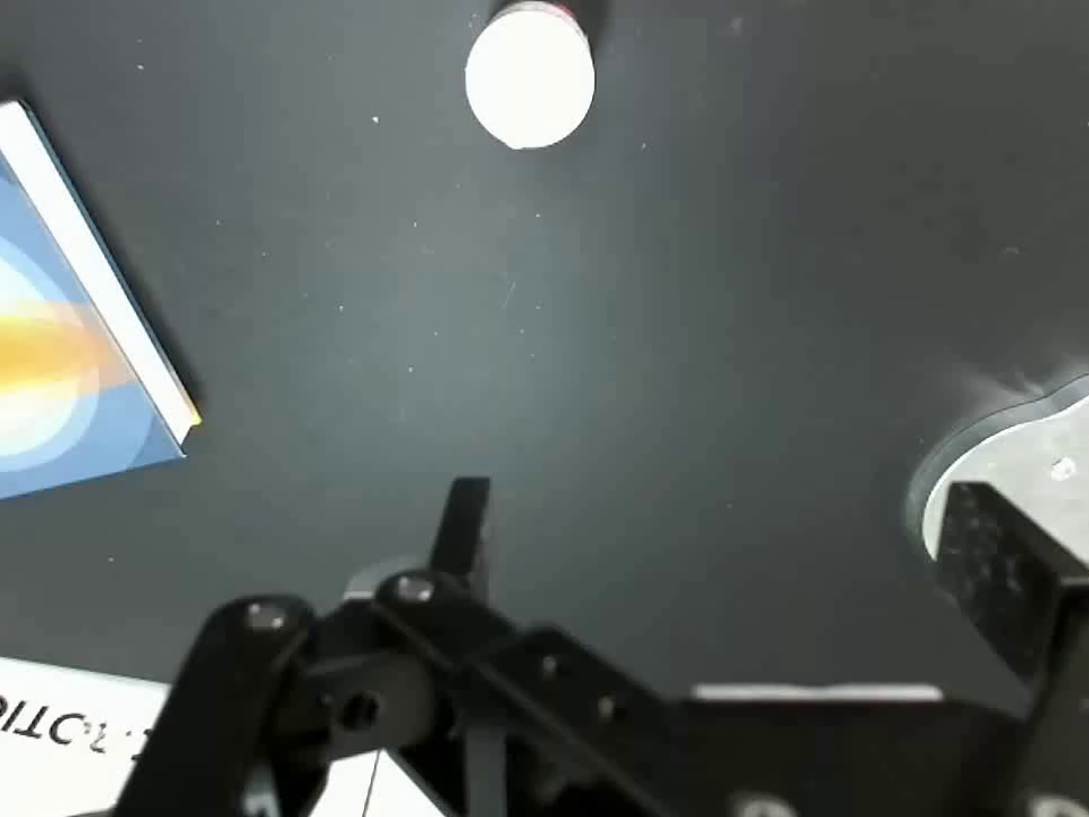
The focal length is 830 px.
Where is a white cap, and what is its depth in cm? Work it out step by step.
Pixel: (529, 66)
Edges: (466, 74), (593, 74)
Size in pixels = 593 − 466 = 127 px
True size ≈ 5.5 cm
Distance = focal length × true size / size in pixels = 830 × 5.5 / 127 = 35.9 cm
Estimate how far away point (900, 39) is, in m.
0.425
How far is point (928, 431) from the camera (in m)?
0.553
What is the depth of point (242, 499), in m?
0.580
